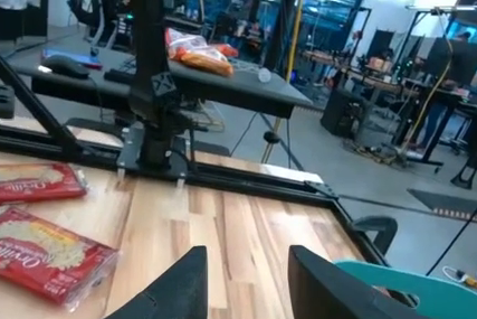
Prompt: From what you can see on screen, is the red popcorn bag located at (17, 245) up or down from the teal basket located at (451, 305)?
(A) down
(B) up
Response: (B)

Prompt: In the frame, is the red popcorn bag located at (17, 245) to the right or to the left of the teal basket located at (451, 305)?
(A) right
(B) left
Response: (B)

